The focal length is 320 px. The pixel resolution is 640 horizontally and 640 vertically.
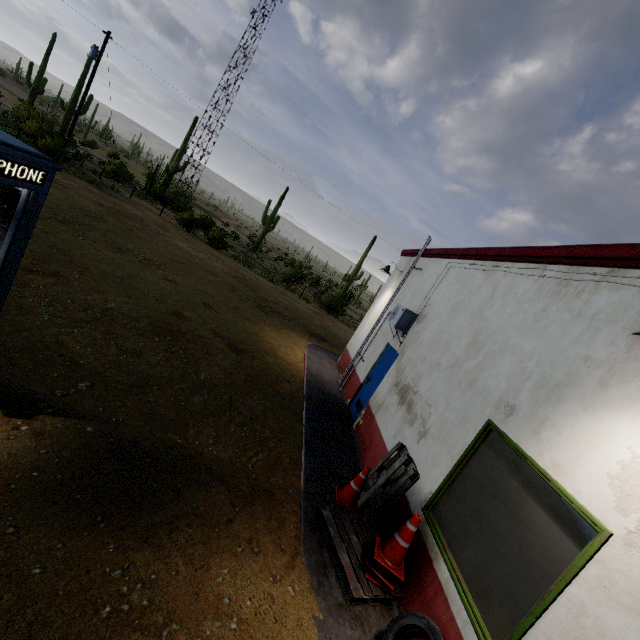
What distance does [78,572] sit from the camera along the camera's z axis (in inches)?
105

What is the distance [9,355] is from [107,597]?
136 inches

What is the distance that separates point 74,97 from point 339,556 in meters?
38.9

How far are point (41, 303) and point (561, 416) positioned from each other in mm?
7991

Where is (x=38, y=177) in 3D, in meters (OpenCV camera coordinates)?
(-2.58, -1.30, 2.93)

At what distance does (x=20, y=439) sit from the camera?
338cm

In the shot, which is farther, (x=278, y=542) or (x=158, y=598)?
(x=278, y=542)

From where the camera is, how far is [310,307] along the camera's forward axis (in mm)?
23672

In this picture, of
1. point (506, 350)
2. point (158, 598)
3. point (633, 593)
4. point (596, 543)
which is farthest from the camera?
point (506, 350)

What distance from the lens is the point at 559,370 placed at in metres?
3.62

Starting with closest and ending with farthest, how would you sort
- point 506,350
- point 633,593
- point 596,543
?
1. point 633,593
2. point 596,543
3. point 506,350

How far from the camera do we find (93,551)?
2846mm

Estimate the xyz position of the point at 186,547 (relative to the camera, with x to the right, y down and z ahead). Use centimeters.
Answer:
(-136, 232, 326)

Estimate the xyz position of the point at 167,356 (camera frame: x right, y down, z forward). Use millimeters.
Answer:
(-3072, 735, 6445)

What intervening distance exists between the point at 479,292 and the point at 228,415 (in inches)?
201

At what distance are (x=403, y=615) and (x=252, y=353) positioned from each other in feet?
21.8

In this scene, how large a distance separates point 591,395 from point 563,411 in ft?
1.01

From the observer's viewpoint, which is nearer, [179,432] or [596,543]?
[596,543]

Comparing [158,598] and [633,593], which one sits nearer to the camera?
[633,593]

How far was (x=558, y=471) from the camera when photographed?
10.1 feet

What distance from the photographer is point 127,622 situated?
2533mm

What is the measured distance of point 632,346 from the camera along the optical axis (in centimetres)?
305

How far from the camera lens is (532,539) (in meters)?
3.04
